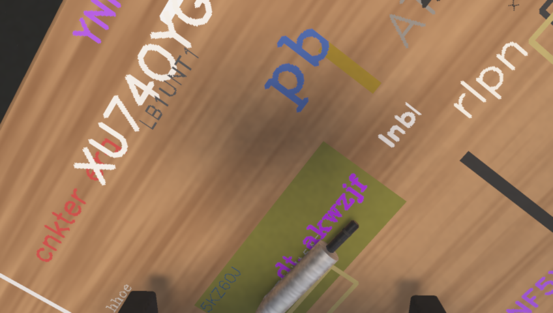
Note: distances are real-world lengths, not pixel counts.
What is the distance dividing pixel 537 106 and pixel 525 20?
0.028 metres

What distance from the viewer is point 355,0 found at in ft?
0.352

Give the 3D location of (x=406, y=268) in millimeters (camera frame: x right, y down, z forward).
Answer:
(48, 42, 133)

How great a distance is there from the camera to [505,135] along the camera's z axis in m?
0.118

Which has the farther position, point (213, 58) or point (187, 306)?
point (187, 306)

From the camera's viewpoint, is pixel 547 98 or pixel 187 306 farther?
pixel 187 306

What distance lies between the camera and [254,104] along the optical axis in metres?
0.117

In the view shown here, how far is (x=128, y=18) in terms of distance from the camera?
110 mm

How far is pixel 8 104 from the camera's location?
40.6cm

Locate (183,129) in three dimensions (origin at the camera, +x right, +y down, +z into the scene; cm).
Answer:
(-3.1, -0.9, 11.9)

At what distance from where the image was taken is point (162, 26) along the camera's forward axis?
0.110 metres

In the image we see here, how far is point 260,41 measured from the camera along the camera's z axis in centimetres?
11.1

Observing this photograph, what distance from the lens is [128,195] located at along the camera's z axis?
0.127 m

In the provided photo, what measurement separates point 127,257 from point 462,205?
12.3 centimetres

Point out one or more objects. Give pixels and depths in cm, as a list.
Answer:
- plug [305, 273]: 12.4 cm

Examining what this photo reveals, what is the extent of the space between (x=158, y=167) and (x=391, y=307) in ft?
0.335

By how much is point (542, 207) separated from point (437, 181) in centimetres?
3.9
